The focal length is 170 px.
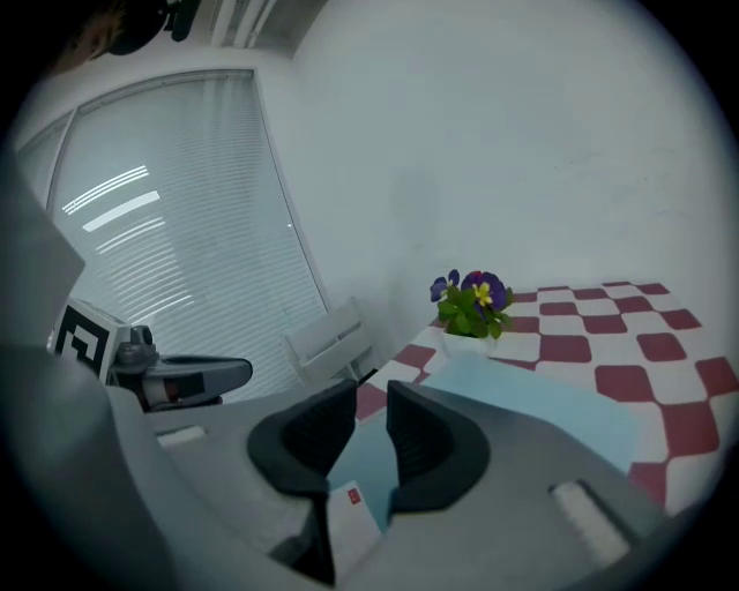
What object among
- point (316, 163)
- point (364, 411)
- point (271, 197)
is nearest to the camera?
point (364, 411)

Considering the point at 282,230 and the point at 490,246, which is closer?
the point at 490,246

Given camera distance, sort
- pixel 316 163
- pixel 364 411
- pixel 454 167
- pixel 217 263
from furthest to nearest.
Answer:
1. pixel 316 163
2. pixel 217 263
3. pixel 454 167
4. pixel 364 411

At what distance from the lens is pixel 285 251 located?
1.997ft

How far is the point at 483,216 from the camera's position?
16.59 inches

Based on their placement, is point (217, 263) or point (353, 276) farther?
point (353, 276)

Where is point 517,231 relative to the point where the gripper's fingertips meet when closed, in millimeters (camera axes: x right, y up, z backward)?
(397, 227, -263)

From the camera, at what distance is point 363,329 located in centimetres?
77.1

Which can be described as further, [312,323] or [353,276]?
[353,276]

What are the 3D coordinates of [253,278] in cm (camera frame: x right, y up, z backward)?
(-40.6, 6.1, -53.2)

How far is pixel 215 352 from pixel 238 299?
0.627 ft

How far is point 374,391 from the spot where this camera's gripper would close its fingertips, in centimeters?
21.0

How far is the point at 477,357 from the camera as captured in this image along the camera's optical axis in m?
0.221

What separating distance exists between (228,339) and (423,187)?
811mm

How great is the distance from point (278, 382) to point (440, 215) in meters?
0.807

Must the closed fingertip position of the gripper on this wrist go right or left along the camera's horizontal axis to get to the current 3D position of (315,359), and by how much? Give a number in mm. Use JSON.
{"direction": "left", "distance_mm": 200}

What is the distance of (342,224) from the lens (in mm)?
758

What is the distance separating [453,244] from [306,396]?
578 mm

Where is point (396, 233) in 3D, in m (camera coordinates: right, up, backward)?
(0.099, 0.247, -0.661)

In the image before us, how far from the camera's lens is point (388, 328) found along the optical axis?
2.980ft

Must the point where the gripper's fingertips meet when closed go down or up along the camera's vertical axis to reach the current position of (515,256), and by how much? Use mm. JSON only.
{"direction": "up", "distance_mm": 164}

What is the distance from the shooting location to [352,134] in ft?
1.884

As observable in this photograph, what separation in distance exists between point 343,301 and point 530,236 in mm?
692

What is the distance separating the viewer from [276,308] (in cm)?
57.9

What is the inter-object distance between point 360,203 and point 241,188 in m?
0.483

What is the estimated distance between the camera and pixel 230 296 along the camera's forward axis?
1.581ft

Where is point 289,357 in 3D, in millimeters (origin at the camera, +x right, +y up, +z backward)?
(-277, -205, -539)
